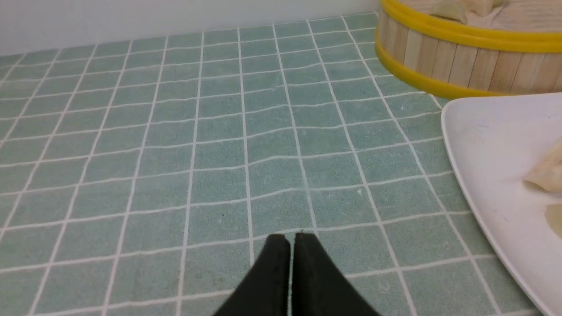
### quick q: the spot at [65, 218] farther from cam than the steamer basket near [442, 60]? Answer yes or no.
no

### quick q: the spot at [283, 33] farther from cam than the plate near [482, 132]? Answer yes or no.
yes

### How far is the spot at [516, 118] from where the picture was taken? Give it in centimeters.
The spot at [516, 118] sits about 35.5 cm away.

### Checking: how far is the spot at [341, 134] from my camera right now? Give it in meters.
That's 0.373 m.

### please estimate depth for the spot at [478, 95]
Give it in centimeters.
About 38.3 cm.

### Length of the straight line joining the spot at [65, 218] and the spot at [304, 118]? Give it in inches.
They're about 8.8 in apart.

